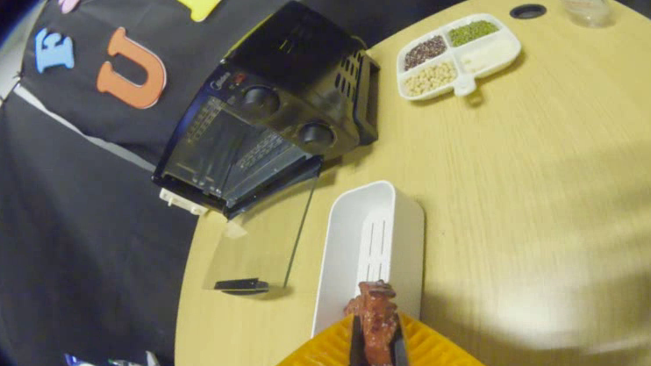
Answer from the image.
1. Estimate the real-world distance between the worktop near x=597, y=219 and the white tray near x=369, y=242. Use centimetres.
approximately 18.7 cm
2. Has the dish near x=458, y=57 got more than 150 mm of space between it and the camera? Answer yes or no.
yes
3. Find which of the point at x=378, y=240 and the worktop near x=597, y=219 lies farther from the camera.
the point at x=378, y=240
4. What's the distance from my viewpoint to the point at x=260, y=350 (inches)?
approximately 11.2 in
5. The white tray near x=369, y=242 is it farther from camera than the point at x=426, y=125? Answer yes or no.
no
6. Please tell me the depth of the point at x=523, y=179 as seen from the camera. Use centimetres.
approximately 17.2 cm
